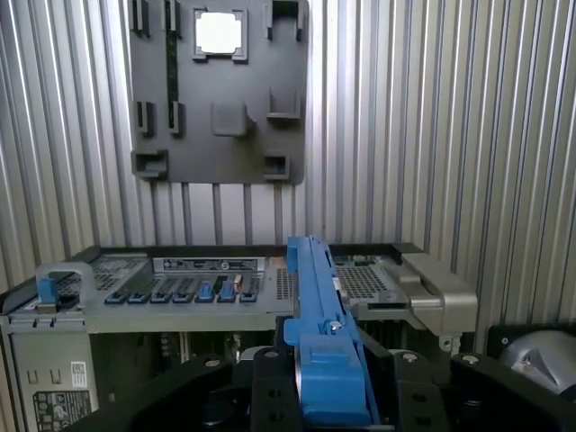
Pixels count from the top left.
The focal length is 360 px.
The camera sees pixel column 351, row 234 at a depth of 46.7 cm.
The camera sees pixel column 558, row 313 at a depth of 50.5 cm.
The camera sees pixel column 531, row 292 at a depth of 50.0 cm.
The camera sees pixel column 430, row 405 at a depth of 8.8 cm.
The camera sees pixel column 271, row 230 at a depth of 46.2 cm.
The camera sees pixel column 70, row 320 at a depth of 30.1 cm.
